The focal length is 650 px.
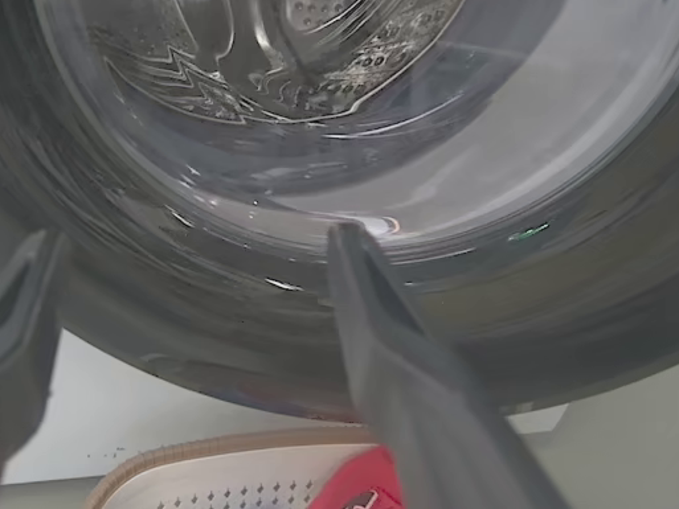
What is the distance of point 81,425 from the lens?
52.4 centimetres

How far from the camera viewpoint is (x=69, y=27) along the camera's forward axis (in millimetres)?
342

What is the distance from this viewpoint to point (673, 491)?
718 millimetres

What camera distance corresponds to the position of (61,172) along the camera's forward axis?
35.3cm

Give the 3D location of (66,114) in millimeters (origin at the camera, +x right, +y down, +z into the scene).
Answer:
(-157, -80, 353)

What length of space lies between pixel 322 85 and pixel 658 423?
1.878 ft

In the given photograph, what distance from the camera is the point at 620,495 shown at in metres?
0.70

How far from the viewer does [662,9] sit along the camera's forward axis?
0.43 m

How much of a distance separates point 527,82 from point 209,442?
1.091 ft

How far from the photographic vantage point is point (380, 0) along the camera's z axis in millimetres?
431

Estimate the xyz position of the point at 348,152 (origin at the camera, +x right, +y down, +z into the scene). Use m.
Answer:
(0.005, -0.070, 0.454)

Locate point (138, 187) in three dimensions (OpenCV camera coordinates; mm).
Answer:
(-124, -41, 388)

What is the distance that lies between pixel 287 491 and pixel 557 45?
377 millimetres

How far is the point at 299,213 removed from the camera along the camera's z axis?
1.464 feet

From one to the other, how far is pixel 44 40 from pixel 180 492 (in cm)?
33.8

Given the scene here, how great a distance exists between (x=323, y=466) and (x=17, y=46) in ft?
1.22

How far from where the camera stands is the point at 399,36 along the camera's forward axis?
0.44m
